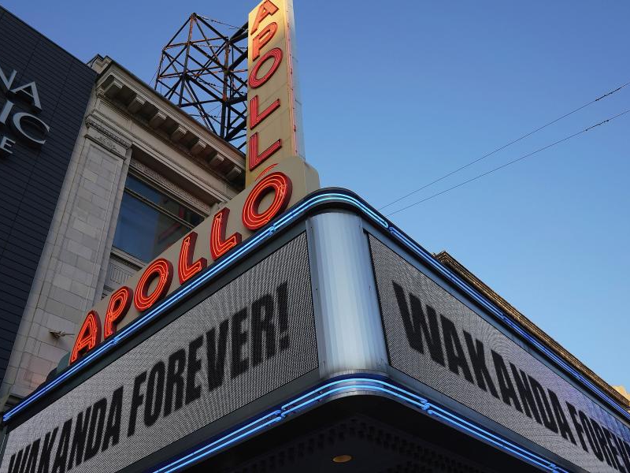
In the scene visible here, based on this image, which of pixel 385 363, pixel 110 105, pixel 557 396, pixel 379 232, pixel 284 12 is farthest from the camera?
pixel 110 105

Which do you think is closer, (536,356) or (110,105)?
(536,356)

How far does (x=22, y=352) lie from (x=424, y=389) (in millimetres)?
9506

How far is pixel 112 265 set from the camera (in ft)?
49.5

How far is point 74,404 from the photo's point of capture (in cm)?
889

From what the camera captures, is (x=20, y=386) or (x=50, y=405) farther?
(x=20, y=386)

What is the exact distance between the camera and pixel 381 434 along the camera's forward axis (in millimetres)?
5741

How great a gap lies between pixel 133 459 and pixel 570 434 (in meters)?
6.72

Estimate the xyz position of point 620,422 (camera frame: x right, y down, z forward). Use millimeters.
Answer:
(6467, 3921, 11840)

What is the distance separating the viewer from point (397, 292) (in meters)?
6.49

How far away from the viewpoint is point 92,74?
677 inches

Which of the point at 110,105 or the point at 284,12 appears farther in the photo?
the point at 110,105

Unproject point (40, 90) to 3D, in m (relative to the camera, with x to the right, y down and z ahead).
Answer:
(-7.35, -3.91, 15.44)

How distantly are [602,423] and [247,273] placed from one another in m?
8.04

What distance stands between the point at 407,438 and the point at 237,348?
6.95ft

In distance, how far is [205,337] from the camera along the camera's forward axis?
281 inches

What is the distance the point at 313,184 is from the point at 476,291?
9.47ft

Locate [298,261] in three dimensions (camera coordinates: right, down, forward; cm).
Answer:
(-18, 28, 635)

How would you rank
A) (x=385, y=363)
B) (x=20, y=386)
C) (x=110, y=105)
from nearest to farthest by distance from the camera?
(x=385, y=363), (x=20, y=386), (x=110, y=105)

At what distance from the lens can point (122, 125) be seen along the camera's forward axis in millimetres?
17341

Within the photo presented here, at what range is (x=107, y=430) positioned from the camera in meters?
7.89

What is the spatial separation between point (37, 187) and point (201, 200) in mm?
5799

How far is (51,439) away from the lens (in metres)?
8.97
